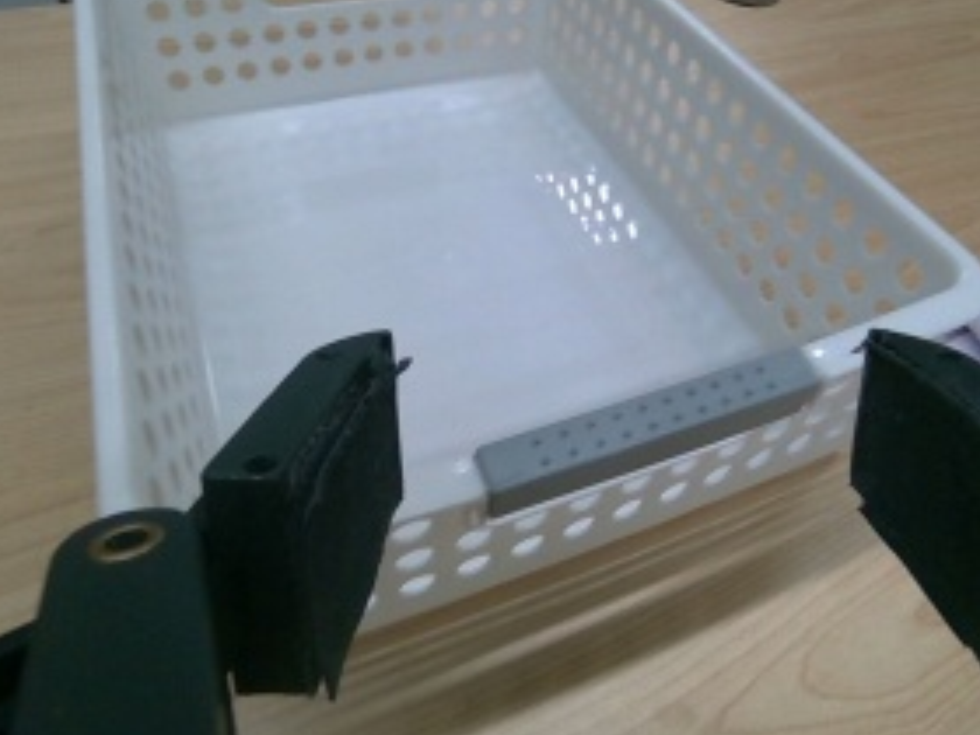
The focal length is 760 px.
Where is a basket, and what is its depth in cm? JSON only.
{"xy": [481, 162], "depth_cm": 34.9}
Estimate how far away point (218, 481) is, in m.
0.07
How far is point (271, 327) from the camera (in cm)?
27.4
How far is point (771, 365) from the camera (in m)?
0.17
